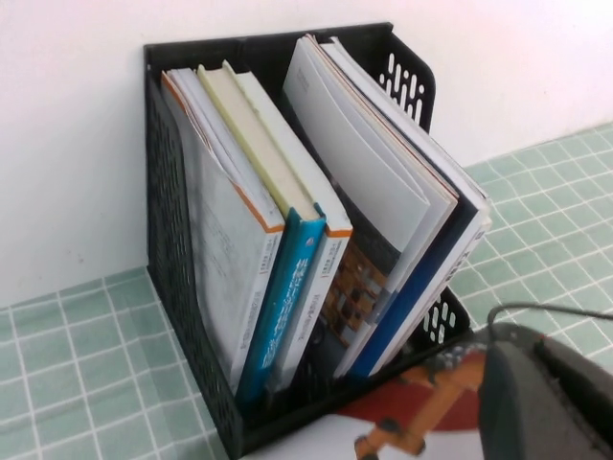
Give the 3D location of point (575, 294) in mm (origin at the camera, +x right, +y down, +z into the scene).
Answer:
(346, 77, 763)

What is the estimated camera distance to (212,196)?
471 millimetres

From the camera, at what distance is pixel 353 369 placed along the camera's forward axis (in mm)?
552

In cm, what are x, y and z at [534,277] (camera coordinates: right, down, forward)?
(29.9, 5.6, 77.5)

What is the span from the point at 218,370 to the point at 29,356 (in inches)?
8.83

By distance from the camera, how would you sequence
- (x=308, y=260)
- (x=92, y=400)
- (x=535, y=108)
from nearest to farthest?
(x=308, y=260) → (x=92, y=400) → (x=535, y=108)

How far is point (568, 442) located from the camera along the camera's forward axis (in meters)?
0.078

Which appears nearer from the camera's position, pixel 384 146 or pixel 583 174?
pixel 384 146

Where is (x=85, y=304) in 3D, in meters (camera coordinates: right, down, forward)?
(-0.248, 0.077, 0.654)

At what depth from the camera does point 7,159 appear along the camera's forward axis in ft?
1.667

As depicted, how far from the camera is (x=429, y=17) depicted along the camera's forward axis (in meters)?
0.645

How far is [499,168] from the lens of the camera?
92.4 cm

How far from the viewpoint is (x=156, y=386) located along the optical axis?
1.975ft

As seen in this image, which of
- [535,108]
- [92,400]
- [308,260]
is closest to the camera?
[308,260]

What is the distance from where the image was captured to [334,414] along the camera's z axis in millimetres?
530

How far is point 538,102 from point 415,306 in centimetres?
55.4

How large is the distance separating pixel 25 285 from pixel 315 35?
0.399 metres

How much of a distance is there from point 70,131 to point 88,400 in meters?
0.263

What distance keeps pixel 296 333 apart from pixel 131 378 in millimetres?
217

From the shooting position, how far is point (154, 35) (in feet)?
1.612

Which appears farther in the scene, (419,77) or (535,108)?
(535,108)

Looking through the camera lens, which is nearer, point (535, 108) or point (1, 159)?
point (1, 159)

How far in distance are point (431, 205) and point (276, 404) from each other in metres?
0.261
